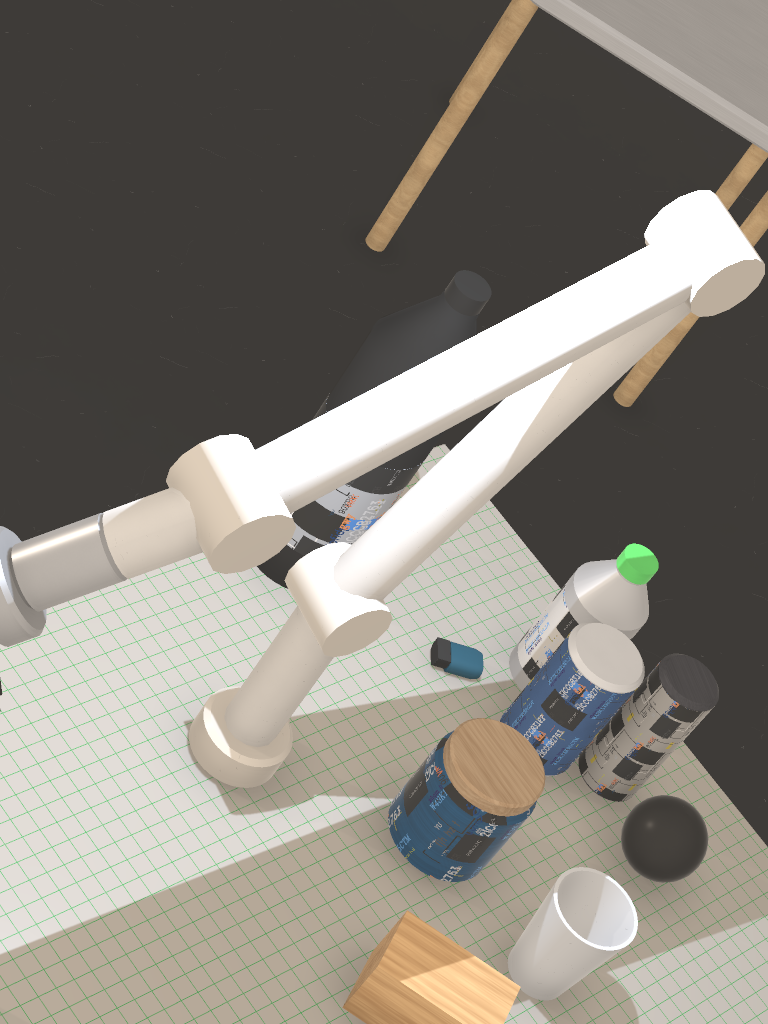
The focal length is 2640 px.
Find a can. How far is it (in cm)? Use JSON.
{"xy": [576, 693], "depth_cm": 198.6}
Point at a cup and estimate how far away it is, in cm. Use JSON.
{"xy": [572, 933], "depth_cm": 184.4}
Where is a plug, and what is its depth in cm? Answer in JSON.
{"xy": [457, 658], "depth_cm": 207.4}
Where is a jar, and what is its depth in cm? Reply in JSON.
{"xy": [466, 799], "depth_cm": 187.8}
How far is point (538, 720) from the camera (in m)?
2.02
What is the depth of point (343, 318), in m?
3.28
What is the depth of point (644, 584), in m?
2.04
